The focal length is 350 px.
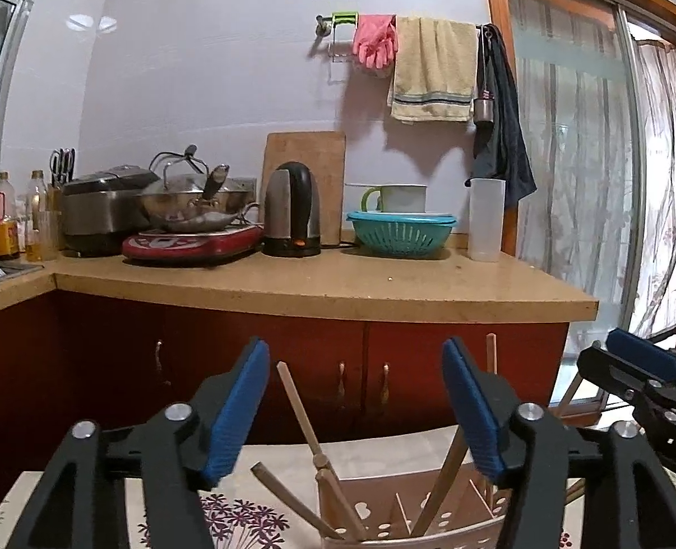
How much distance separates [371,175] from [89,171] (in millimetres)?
1183

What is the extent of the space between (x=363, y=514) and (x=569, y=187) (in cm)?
146.0

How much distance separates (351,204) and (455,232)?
34.1 cm

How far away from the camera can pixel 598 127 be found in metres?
1.09

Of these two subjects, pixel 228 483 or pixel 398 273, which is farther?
pixel 398 273

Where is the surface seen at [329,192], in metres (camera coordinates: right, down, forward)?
(-0.025, -0.243, 1.005)

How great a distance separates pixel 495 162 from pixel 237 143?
2.687 ft

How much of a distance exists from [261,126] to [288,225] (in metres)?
0.45

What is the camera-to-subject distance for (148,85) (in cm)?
105.0

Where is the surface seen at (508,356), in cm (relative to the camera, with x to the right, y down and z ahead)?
(29.1, 14.4, 53.3)

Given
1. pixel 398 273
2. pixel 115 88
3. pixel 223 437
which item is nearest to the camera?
pixel 223 437

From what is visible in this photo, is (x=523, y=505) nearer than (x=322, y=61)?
Yes

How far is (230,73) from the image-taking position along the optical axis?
3.325 feet

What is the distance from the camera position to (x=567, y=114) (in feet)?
3.67

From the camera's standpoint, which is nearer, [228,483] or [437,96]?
[228,483]

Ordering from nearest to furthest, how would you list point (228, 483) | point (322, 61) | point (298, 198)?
point (228, 483), point (298, 198), point (322, 61)

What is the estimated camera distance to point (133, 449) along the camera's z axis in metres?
0.07

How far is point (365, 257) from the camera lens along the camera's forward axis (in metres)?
0.85

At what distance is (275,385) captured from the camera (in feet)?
1.93

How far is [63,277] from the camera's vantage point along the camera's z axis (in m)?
0.60

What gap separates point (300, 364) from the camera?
1.891 feet

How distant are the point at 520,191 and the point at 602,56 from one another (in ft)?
3.38

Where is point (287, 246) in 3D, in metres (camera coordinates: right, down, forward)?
(-0.121, -0.066, 0.823)
